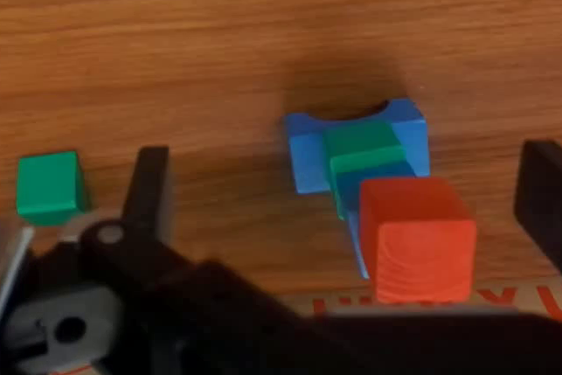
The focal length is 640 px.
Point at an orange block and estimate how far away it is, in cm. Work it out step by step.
Pixel: (415, 218)
Edges: (360, 240), (475, 238)
Size in pixels = √((475 - 360)² + (240 - 238)²) = 115 px
True size ≈ 3.6 cm
Depth = focal length · true size / size in pixels = 640 · 3.6 / 115 = 20.0 cm
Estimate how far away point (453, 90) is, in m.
0.307
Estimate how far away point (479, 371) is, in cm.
8.5
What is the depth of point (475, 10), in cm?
29.3
